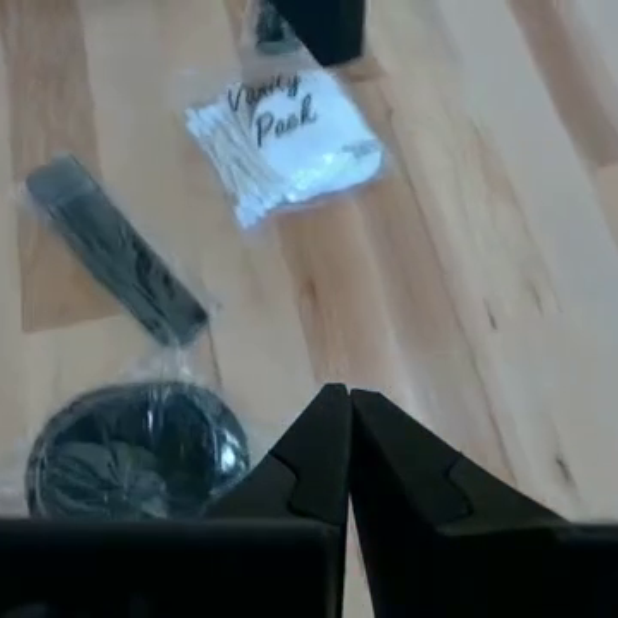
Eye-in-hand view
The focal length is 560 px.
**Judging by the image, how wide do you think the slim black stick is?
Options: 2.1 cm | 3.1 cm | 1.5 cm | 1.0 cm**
3.1 cm

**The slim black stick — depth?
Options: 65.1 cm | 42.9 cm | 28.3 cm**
28.3 cm

